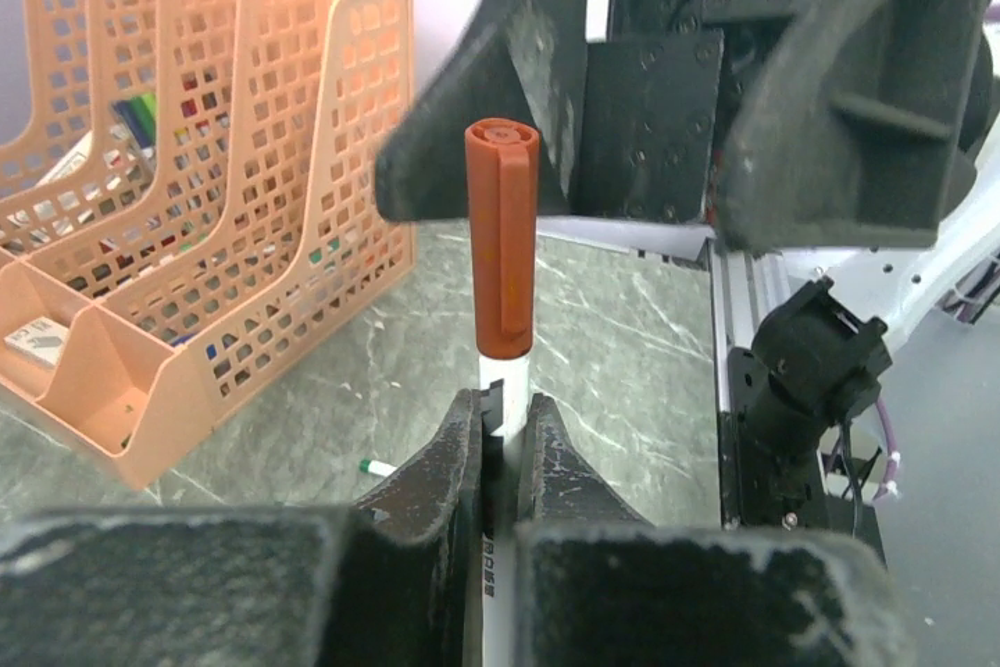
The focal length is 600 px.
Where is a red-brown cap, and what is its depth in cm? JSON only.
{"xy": [503, 142], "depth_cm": 9.5}
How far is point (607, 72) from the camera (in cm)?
16.6
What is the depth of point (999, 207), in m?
0.368
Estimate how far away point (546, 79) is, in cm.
14.7
